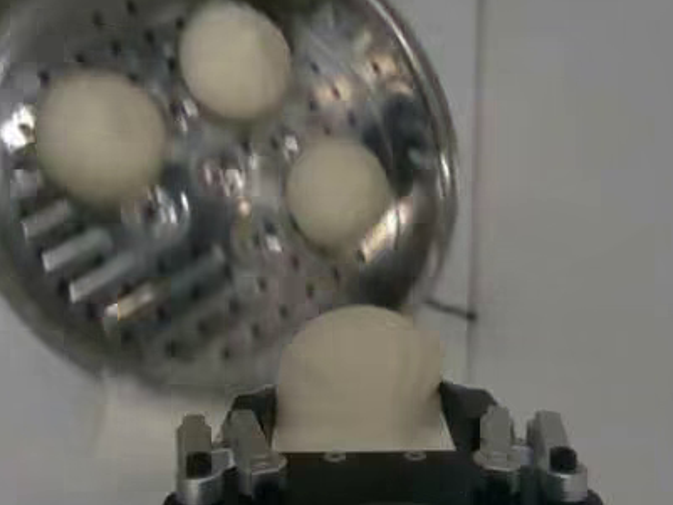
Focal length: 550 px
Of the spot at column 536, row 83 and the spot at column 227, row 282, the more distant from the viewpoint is the spot at column 536, row 83.
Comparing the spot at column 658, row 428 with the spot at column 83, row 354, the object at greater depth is the spot at column 658, row 428.
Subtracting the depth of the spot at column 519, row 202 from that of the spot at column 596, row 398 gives -13.5 cm.
